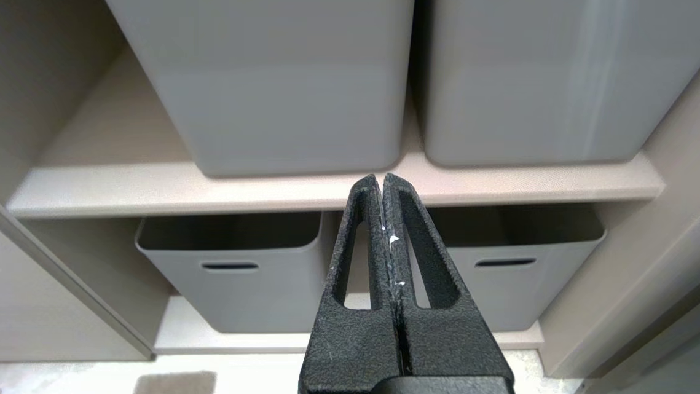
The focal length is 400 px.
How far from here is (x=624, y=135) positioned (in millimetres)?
394

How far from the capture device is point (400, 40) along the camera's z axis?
31.4cm

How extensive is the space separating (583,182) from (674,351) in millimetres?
279

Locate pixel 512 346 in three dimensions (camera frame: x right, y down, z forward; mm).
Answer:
(292, 269, 714)

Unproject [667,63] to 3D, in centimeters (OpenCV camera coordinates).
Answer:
(26.1, -11.0, 32.9)

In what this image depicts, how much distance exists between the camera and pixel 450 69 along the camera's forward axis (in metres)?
0.335

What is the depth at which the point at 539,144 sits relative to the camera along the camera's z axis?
40.2cm

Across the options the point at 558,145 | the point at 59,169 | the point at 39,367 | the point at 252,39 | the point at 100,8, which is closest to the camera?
the point at 252,39

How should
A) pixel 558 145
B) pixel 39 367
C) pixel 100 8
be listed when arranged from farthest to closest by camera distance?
pixel 39 367
pixel 100 8
pixel 558 145

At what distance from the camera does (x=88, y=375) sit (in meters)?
0.744

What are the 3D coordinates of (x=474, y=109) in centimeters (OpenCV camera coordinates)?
(11.3, -8.0, 36.5)

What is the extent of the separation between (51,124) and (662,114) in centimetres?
68.2

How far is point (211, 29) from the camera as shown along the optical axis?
0.985ft

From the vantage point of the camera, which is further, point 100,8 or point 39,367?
point 39,367

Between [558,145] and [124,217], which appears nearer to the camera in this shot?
[558,145]

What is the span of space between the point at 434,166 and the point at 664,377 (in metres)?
0.435

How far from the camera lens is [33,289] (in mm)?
528

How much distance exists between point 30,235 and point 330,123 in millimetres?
378

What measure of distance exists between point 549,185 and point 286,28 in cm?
30.3

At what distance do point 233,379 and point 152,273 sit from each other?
0.245 metres

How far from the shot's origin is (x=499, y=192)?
0.414 meters

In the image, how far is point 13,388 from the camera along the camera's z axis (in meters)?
0.745

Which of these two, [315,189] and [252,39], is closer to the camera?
[252,39]
